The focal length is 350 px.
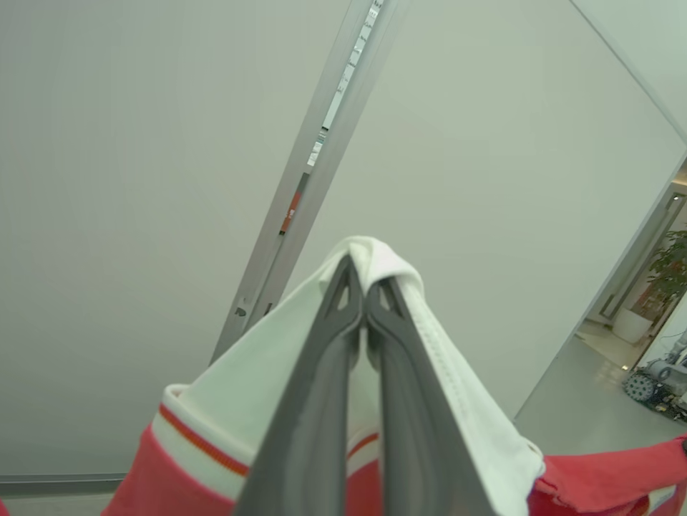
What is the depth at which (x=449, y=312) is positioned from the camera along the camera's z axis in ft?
2.77

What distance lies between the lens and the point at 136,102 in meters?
0.45

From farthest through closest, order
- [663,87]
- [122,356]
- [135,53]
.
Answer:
[663,87]
[122,356]
[135,53]

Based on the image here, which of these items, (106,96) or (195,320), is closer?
(106,96)

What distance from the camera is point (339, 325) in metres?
0.08

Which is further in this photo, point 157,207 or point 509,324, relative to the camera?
point 509,324

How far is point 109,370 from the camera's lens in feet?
1.94

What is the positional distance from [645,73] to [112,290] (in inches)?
46.39

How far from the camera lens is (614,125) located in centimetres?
78.7

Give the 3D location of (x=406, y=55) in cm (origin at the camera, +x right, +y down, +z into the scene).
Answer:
(10.4, -33.0, 55.3)

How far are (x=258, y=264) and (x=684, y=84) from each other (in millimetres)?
1131

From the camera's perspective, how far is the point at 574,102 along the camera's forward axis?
717 millimetres

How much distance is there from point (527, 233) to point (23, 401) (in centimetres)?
104.4

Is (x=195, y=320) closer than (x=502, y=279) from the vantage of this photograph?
Yes

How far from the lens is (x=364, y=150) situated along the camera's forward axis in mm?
596

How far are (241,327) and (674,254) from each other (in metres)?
4.68

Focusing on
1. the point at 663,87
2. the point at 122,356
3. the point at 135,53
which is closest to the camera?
the point at 135,53

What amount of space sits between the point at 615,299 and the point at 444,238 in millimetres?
4381

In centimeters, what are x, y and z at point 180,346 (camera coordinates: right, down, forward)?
(-28.5, 15.6, 62.1)

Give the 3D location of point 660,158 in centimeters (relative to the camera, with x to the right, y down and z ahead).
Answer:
(88.0, -27.4, 90.8)

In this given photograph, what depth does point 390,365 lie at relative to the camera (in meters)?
0.07

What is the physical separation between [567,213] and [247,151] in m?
0.78

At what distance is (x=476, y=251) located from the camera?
79.4 cm
